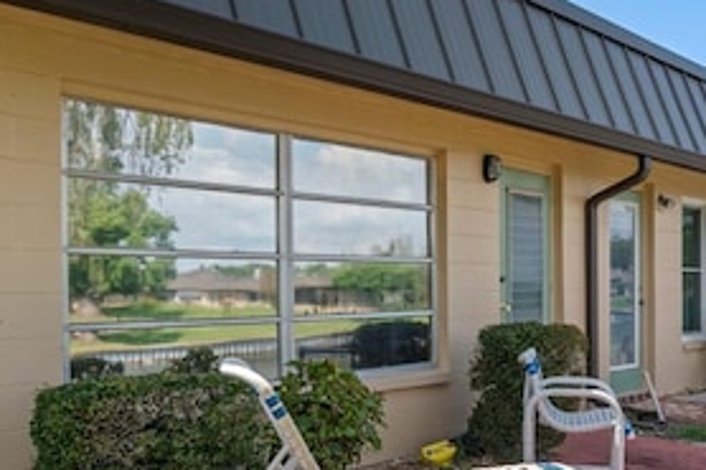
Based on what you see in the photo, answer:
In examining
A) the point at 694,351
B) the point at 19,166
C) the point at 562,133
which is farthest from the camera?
the point at 694,351

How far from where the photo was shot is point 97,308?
4.14 metres

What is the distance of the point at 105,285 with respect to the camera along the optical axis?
13.7ft

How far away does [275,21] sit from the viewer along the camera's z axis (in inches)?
158

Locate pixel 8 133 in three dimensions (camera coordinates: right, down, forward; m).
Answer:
(-1.81, -0.52, 3.82)

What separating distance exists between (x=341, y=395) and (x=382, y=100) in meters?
2.53

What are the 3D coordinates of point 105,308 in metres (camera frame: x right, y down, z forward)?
(-1.46, 0.45, 4.17)

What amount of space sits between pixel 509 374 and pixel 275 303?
6.27 ft

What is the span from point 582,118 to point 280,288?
303 cm

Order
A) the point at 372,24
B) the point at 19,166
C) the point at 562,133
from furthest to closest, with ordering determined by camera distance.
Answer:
1. the point at 562,133
2. the point at 372,24
3. the point at 19,166

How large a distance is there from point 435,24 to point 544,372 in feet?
9.26

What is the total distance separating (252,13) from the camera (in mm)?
3913

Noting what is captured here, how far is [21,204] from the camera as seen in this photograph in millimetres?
3828

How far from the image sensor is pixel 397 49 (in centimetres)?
468

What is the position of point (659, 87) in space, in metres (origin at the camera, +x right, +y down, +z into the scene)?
(3.28, -1.55, 7.41)

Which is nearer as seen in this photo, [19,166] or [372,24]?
[19,166]

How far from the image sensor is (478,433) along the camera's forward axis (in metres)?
5.46

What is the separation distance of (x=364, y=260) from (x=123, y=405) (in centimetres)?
260

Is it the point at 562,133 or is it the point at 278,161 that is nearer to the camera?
the point at 278,161

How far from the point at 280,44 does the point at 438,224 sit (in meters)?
2.49

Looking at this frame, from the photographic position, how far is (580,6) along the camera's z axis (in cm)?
692

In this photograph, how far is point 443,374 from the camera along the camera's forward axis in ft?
19.0
